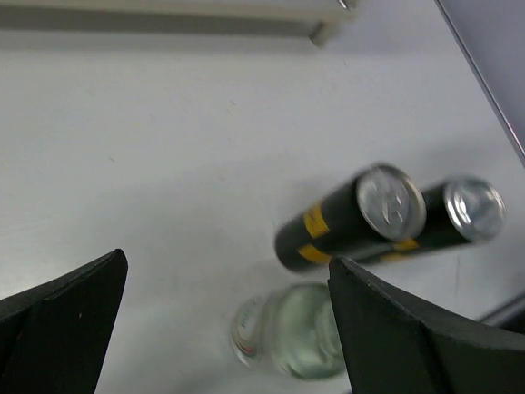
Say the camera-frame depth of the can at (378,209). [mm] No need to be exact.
239

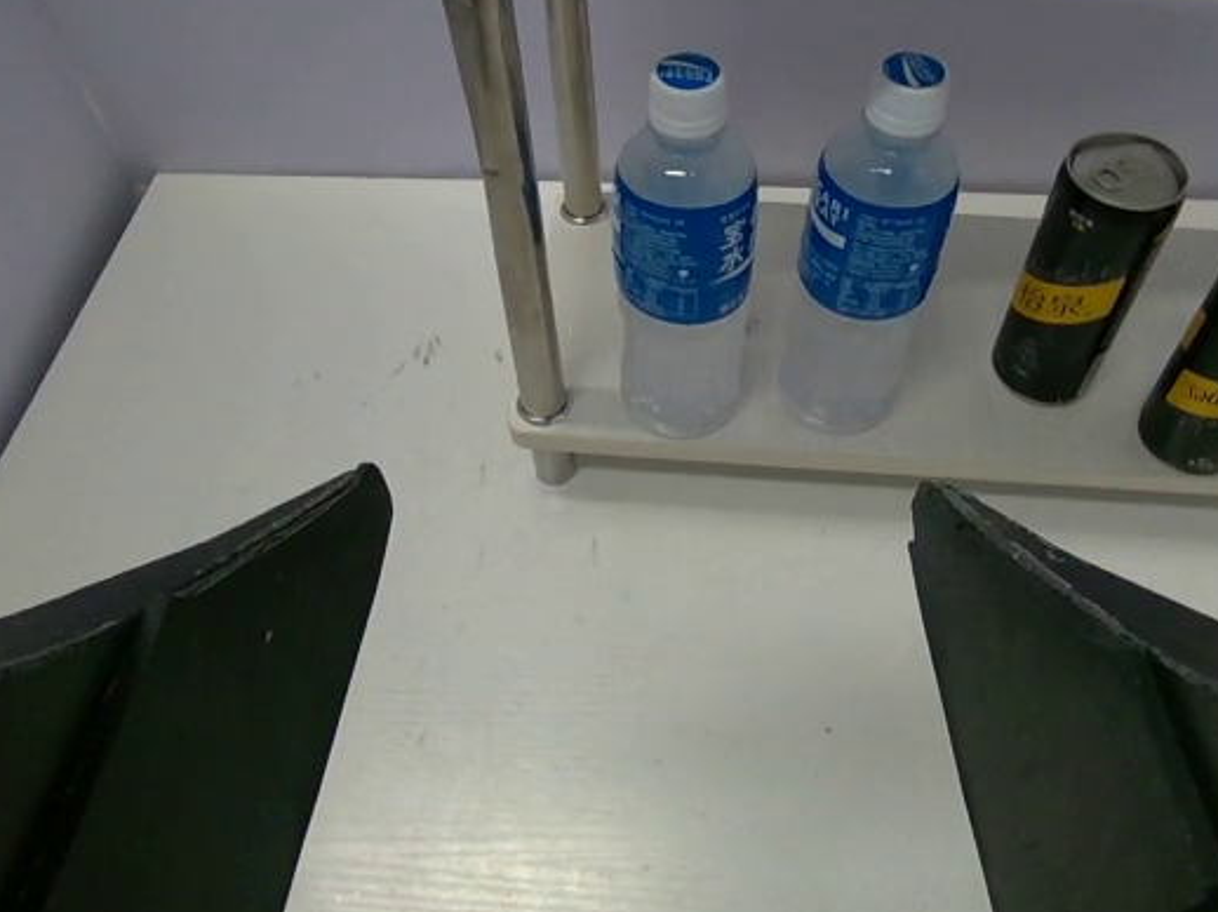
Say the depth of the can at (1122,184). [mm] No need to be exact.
412

